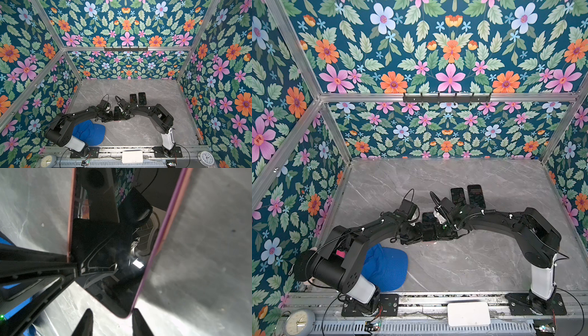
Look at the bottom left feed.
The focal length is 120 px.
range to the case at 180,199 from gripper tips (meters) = 0.088
